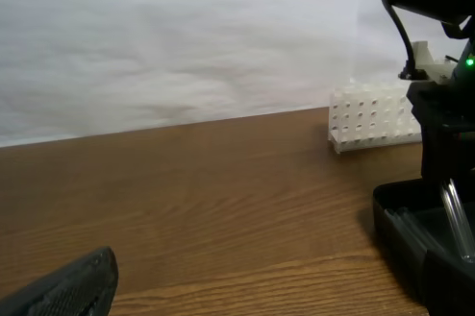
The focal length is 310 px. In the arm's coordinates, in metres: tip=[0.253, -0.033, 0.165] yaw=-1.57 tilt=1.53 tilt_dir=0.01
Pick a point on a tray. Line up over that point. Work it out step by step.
Tray: at (399, 223)
Spot straight below the gripper: below the picture
Offset right in the picture ≈ 0.113 m
Offset up in the picture ≈ 0.163 m
Picture right, in the arm's axes = (cos(yaw), sin(yaw)) = (cos(-1.57), sin(-1.57)) = (0.001, -1.000)
Picture up, in the arm's axes = (-sin(yaw), cos(yaw)) = (1.000, 0.001)
Move = offset right × picture right + offset up × picture up = 0.113 × (0.001, -1.000) + 0.163 × (1.000, 0.001) = (0.163, -0.113) m
Goal = tip + move = (0.253, -0.033) + (0.163, -0.113) = (0.416, -0.146) m
Distance to move = √(0.163² + (-0.113)²) = 0.198 m
Lined up to begin with (within 0.02 m)? 0.198 ≥ 0.02, so no
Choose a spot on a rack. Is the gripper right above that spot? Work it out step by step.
Rack: at (369, 118)
Spot straight below the gripper: below the picture
Offset right in the picture ≈ 0.138 m
Offset up in the picture ≈ 0.380 m
Picture right, in the arm's axes = (cos(yaw), sin(yaw)) = (cos(-1.57), sin(-1.57)) = (0.001, -1.000)
Picture up, in the arm's axes = (-sin(yaw), cos(yaw)) = (1.000, 0.001)
Move = offset right × picture right + offset up × picture up = 0.138 × (0.001, -1.000) + 0.380 × (1.000, 0.001) = (0.380, -0.138) m
Goal = tip + move = (0.253, -0.033) + (0.380, -0.138) = (0.633, -0.171) m
Distance to move = √(0.380² + (-0.138)²) = 0.404 m
Lined up (within 0.02 m)? 0.404 ≥ 0.02, so no
